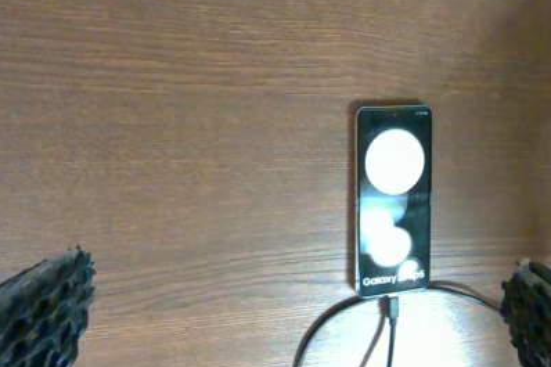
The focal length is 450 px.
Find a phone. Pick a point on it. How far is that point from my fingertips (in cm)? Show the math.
Where the fingertips would meet: pixel (303, 283), depth ~ 9.5 cm
Phone: pixel (392, 158), depth ~ 38.4 cm
Ahead = object depth - fingertip depth = 38.4 - 9.5 = 28.9 cm
Right of the fingertips ~ 7.3 cm
Down from the fingertips ~ -0.4 cm
Distance = sqrt(ahead**2 + right**2 + down**2) = sqrt(28.9**2 + 7.3**2 + (-0.4)**2) = 29.8 cm
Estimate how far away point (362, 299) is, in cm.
39.5
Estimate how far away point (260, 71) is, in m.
0.356
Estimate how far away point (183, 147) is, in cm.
34.3
